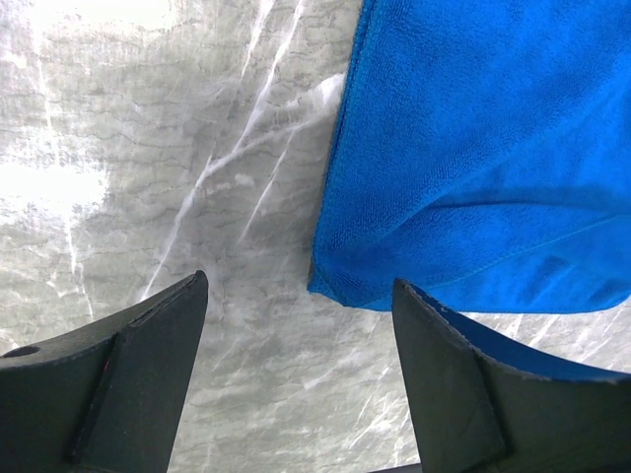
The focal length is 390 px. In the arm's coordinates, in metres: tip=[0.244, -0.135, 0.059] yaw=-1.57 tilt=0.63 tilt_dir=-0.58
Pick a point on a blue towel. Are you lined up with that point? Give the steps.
Blue towel: at (478, 182)
Going straight down, the gripper lands at: (266, 240)
Error right in the picture ≈ 0.117 m
Error up in the picture ≈ 0.024 m
Picture right, in the arm's axes = (cos(yaw), sin(yaw)) = (cos(-1.57), sin(-1.57)) = (0.001, -1.000)
Picture up, in the arm's axes = (-sin(yaw), cos(yaw)) = (1.000, 0.001)
Move = error right * picture right + error up * picture up = 0.117 * (0.001, -1.000) + 0.024 * (1.000, 0.001) = (0.024, -0.117) m
Goal = tip + move = (0.244, -0.135) + (0.024, -0.117) = (0.268, -0.252) m
Length of the move = sqrt(0.024^2 + (-0.117)^2) = 0.119 m
Lined up (within 0.02 m)? 0.119 >= 0.02, so no
